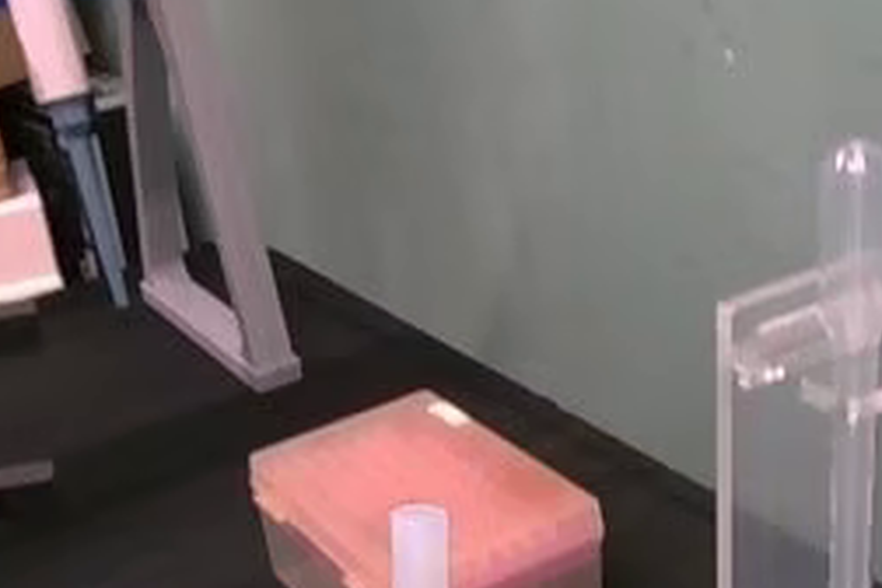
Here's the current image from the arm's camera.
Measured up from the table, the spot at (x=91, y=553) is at 0 centimeters.
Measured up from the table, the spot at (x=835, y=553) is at 13 centimeters.
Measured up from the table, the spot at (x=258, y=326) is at 3 centimeters.
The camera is 31 centimeters above the table.
